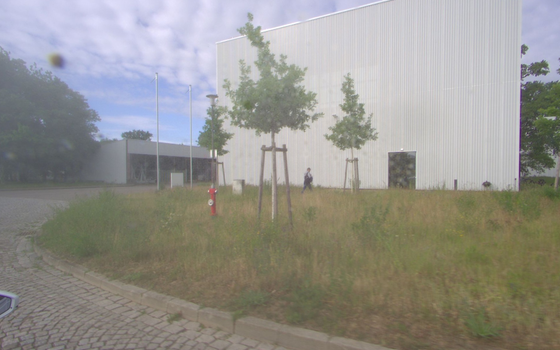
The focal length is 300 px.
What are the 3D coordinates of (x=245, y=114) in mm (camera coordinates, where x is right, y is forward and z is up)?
(-841, 7290, 1421)

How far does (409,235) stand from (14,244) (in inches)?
363

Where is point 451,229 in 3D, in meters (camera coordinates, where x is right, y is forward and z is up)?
(3.78, 6.51, -1.16)

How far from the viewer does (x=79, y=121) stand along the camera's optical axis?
114 feet

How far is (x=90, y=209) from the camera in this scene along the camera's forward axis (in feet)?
23.3

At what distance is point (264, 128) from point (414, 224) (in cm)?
442

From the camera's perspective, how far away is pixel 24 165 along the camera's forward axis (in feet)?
139

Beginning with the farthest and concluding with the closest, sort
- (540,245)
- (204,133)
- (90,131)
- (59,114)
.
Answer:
(90,131) > (59,114) > (204,133) > (540,245)

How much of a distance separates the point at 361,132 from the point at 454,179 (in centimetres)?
1123

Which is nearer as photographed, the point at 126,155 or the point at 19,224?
the point at 19,224

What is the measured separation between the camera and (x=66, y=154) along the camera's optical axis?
34.5 meters

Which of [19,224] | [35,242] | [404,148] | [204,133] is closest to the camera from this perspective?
[35,242]

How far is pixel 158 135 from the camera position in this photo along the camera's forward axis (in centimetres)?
2077

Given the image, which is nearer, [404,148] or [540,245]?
[540,245]

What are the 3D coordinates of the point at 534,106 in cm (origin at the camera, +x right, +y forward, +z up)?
(3869, 4502, 1002)

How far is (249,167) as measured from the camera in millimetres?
29374

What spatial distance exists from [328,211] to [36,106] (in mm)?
34543

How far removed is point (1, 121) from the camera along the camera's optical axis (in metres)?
30.9

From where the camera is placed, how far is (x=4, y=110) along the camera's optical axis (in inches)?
1172

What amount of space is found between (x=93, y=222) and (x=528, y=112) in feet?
189

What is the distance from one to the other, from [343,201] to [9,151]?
37.2 meters

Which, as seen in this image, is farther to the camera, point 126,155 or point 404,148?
point 126,155

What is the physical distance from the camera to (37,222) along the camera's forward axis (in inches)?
405
